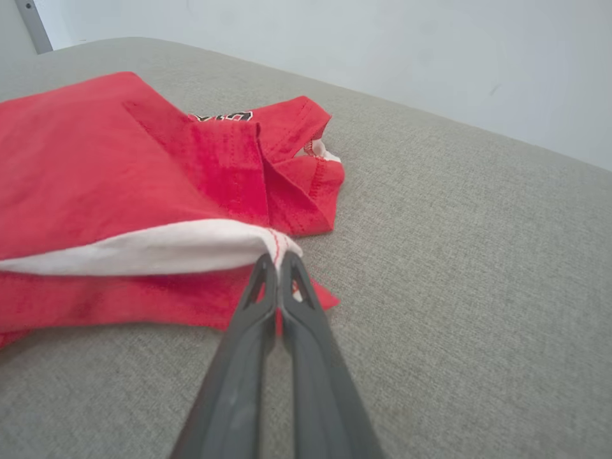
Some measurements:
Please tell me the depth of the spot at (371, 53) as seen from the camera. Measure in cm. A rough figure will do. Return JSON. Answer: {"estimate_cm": 50}
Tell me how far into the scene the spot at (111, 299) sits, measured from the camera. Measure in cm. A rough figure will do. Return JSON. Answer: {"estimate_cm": 12}
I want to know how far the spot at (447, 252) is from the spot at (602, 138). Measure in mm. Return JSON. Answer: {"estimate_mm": 398}
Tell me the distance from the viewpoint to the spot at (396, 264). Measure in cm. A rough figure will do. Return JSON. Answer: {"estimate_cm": 16}
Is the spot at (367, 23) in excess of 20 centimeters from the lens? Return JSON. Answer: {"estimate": true}
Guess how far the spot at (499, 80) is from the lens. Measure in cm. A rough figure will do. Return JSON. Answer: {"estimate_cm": 43}
